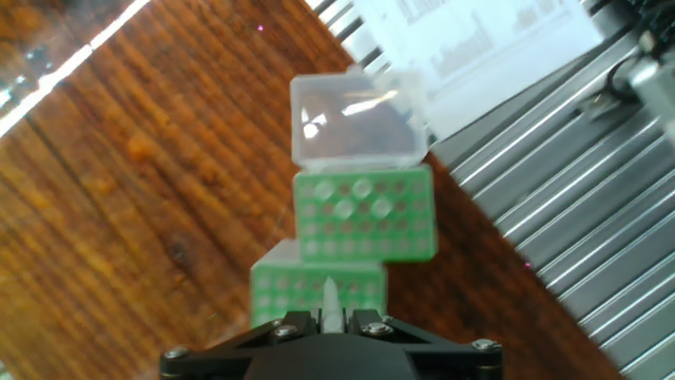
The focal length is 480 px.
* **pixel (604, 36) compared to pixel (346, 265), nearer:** Pixel (346, 265)
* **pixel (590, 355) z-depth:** 57.4 centimeters
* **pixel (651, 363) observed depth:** 57.3 centimeters
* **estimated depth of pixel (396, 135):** 55.9 centimeters
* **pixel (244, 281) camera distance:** 58.8 centimeters
